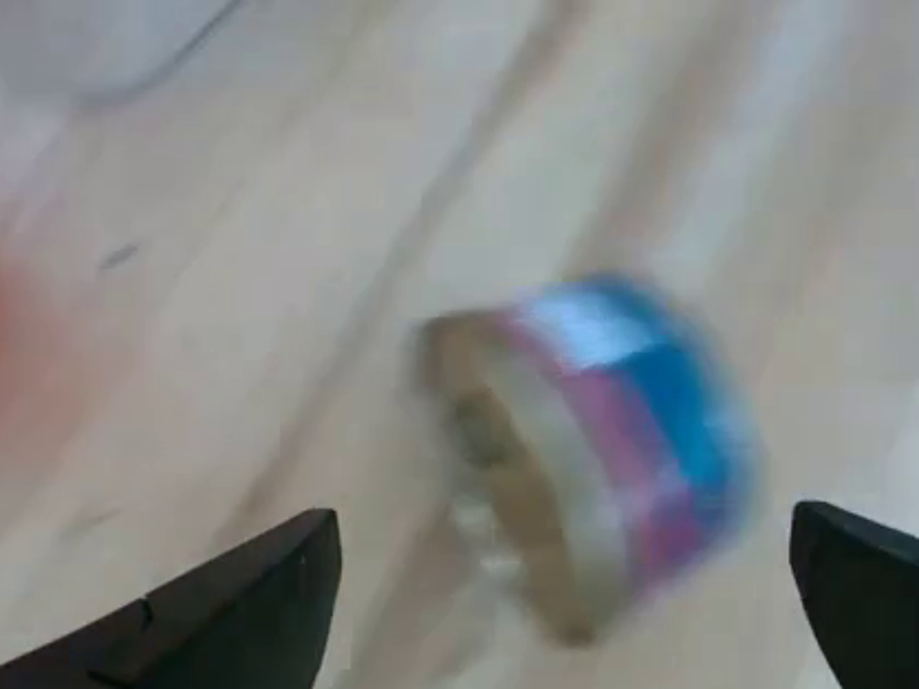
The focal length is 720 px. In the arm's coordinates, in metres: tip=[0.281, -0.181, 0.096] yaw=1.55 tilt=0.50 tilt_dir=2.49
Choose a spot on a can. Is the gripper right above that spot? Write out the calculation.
Can: at (602, 472)
Going straight down, the gripper lands at: (425, 489)
Gap right in the picture: about 0.017 m
Gap up in the picture: about 0.008 m
Picture right, in the arm's axes = (cos(yaw), sin(yaw)) = (cos(1.55), sin(1.55)) = (0.021, 1.000)
Picture up, in the arm's axes = (-sin(yaw), cos(yaw)) = (-1.000, 0.021)
Move = gap right * picture right + gap up * picture up = 0.017 * (0.021, 1.000) + 0.008 * (-1.000, 0.021) = (-0.008, 0.017) m
Goal = tip + move = (0.281, -0.181) + (-0.008, 0.017) = (0.273, -0.164) m
Distance to move = sqrt((-0.008)^2 + 0.017^2) = 0.019 m
Lined up (within 0.02 m)? 0.019 < 0.02, so yes
